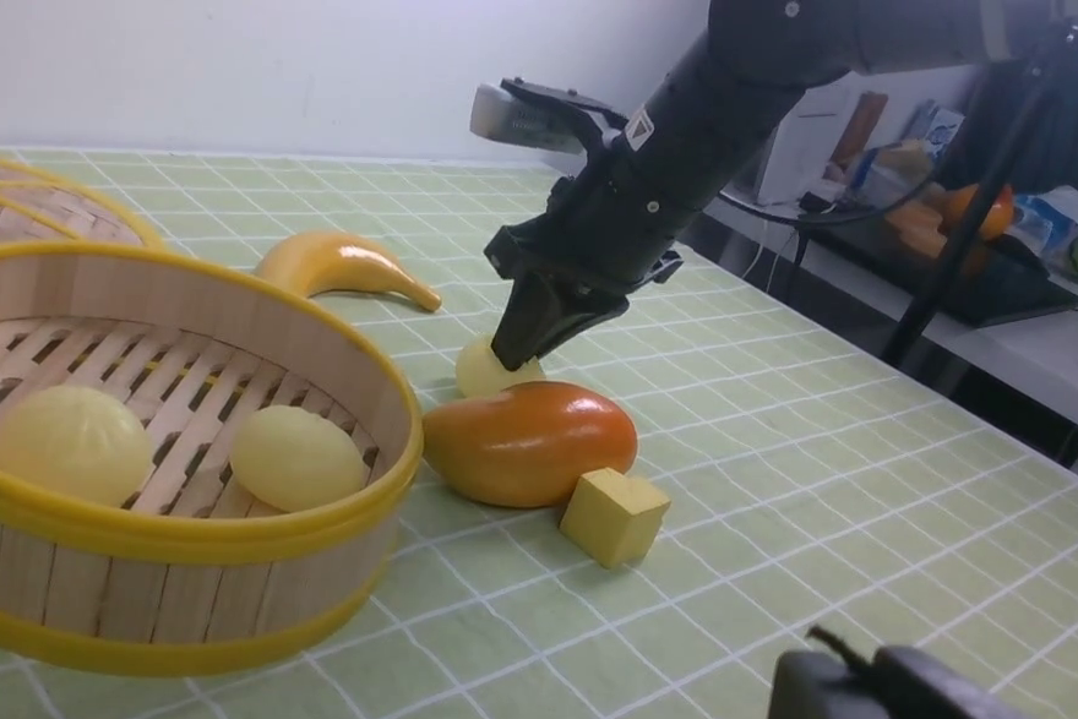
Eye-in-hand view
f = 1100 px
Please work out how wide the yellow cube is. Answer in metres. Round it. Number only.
0.05

